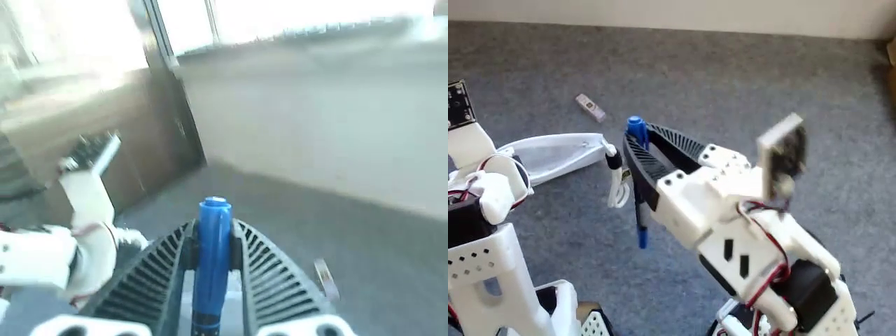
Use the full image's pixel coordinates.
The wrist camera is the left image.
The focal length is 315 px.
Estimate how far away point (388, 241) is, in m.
0.49
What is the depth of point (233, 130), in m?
0.81
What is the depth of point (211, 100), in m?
0.81
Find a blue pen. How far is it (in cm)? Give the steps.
Pixel: (211, 259)
Endpoints: (198, 265), (231, 268)
Size in pixels = √((231 - 198)² + (268 - 265)²) = 33 px
Physical size ≈ 1.3 cm
Distance from the camera = focal length × physical size / size in pixels = 315 × 1.3 / 33 = 12.4 cm
